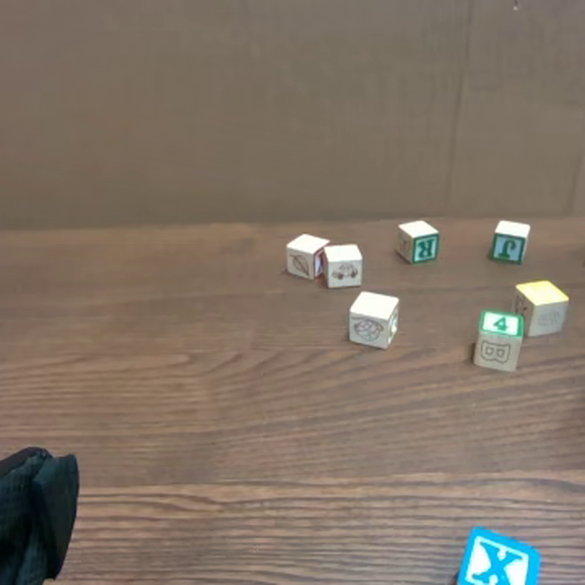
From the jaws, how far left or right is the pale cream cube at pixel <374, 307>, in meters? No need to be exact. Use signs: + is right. +0.04
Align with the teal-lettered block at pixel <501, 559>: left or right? right
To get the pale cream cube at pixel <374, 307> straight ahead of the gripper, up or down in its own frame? down
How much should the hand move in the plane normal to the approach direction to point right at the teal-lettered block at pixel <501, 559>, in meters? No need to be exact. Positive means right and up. (+0.08, -0.13)
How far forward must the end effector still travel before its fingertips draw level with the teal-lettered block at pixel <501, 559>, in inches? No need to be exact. 3
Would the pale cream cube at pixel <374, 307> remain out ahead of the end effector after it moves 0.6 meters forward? no
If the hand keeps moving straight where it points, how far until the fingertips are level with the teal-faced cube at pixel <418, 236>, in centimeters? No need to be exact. 41
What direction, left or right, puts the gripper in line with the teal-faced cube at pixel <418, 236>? right
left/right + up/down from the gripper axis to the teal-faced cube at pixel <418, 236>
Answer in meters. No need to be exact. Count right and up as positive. (+0.10, -0.10)
